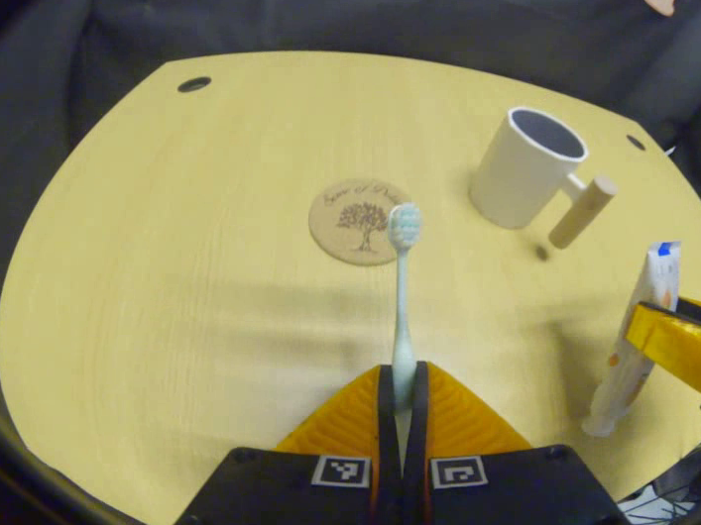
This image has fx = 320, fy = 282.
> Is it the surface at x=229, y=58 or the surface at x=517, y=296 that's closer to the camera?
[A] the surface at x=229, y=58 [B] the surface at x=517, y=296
[B]
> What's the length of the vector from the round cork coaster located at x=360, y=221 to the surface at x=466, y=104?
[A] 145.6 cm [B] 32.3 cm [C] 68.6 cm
[B]
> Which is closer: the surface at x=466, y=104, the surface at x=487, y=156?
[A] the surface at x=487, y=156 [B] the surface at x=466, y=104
[A]
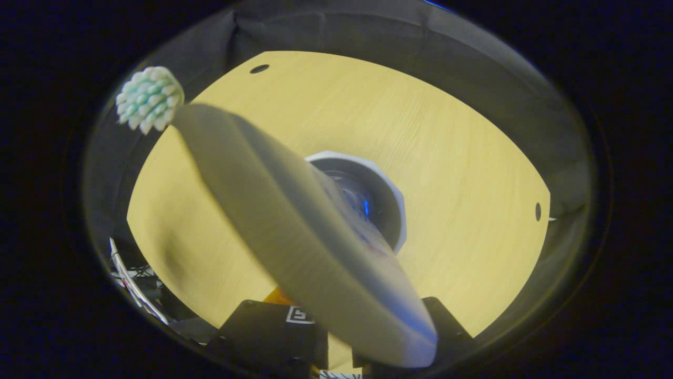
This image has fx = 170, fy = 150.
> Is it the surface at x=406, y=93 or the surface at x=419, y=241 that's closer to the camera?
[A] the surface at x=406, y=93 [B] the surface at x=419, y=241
[B]
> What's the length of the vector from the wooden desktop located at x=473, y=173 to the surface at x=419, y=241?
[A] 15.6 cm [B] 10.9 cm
[A]
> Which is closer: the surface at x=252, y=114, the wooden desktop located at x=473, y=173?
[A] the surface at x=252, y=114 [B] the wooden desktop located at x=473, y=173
[B]
